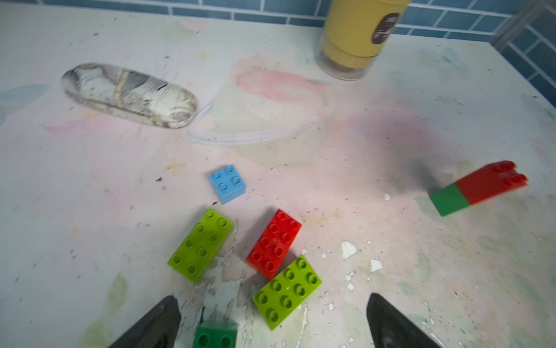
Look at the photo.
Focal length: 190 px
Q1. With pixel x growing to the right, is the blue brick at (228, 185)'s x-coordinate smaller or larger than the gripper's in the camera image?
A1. smaller

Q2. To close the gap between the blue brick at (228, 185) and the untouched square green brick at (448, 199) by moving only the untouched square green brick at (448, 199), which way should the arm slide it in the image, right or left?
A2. left

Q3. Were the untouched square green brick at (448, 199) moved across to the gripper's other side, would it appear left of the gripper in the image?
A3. yes

